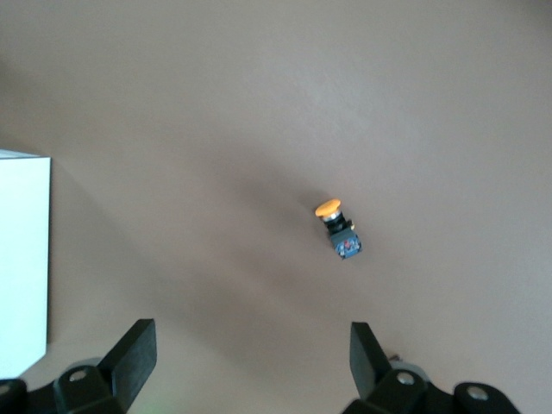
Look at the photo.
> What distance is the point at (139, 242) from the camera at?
Somewhere near 53.3 cm.
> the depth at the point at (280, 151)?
The point at (280, 151) sits about 48.0 cm away.
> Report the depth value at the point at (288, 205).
The depth is 49.4 cm.
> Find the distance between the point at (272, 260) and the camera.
Roughly 51.4 cm from the viewpoint.
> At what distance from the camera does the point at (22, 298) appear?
I'd estimate 51.0 cm.
